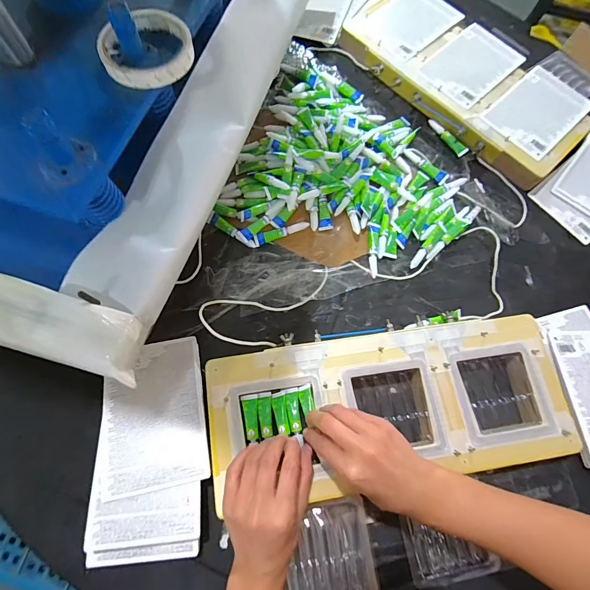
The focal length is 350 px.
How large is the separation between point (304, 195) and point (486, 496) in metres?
0.41

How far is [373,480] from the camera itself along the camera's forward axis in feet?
1.06

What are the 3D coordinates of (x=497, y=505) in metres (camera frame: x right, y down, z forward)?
(0.179, 0.187, 0.328)

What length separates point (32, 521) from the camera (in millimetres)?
391

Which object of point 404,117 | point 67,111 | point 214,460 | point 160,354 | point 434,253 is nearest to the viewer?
point 67,111

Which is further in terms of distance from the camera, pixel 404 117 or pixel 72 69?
pixel 404 117

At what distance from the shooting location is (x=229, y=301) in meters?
0.48

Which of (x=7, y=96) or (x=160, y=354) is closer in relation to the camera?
(x=7, y=96)

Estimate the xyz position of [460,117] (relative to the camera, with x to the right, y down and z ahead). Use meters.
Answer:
(0.267, -0.288, 0.571)

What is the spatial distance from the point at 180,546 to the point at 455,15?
0.90 meters

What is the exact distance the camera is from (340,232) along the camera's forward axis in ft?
1.70

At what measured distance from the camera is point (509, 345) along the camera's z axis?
0.46 meters

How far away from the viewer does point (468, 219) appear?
21.06 inches

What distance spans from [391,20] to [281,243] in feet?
1.50

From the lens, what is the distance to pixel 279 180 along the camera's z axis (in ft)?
1.64

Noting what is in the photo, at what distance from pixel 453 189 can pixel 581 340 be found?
0.27 meters

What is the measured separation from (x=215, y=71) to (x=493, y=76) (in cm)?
48.2

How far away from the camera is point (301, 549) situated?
40.2 cm

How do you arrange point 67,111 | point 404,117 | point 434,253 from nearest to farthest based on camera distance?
point 67,111 → point 434,253 → point 404,117

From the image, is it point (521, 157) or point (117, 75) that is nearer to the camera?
point (117, 75)

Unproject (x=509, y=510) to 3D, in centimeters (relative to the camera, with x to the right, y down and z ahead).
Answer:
(18.9, 19.0, 32.5)

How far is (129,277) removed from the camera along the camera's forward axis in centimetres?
34.8

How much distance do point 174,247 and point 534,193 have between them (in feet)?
1.86
